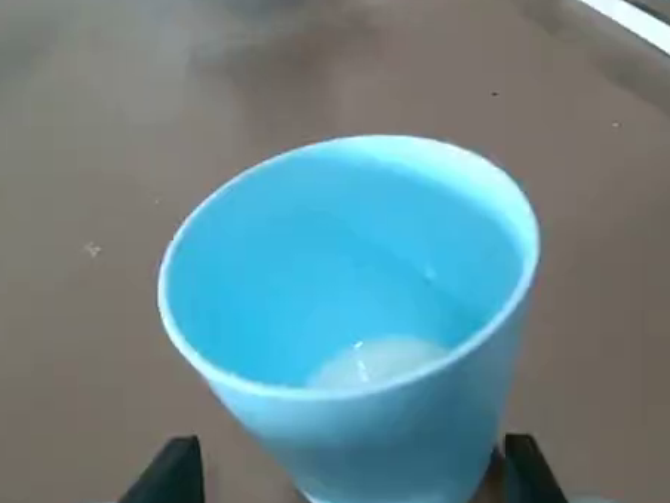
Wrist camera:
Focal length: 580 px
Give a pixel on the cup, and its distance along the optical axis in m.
x=355, y=330, 0.177 meters
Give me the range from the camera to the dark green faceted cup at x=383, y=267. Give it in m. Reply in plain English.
This photo doesn't show any dark green faceted cup.
